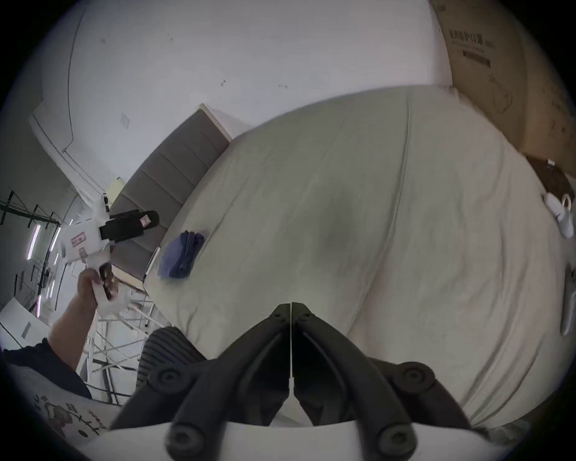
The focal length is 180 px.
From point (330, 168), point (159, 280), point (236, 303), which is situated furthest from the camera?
point (159, 280)

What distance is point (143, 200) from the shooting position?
0.70 meters

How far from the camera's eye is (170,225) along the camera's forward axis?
0.84 metres

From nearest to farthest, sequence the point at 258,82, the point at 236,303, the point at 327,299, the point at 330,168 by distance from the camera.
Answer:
the point at 327,299
the point at 236,303
the point at 330,168
the point at 258,82

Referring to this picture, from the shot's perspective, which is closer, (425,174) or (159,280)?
(425,174)

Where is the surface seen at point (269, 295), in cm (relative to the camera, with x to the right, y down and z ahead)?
(-3.5, 12.6, 32.4)

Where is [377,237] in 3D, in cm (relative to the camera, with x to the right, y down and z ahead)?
(15.7, 1.2, 28.1)

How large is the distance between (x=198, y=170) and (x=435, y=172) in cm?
115.9

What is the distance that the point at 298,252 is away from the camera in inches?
13.69

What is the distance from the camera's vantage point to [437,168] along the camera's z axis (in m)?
0.28

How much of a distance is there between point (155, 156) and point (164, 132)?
911 millimetres

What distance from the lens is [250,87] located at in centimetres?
82.2

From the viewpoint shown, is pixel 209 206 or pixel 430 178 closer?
pixel 430 178

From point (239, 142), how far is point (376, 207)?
1.01 meters

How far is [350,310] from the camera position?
0.790 feet

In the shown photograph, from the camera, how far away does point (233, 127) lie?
1126mm

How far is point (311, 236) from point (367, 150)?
0.28m

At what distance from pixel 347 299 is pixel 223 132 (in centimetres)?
134.9

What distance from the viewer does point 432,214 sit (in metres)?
0.24

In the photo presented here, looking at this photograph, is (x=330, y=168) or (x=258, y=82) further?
(x=258, y=82)

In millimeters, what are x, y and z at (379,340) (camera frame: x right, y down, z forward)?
(130, 156, 195)

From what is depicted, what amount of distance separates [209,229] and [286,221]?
322 mm

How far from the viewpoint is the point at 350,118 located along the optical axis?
21.54 inches
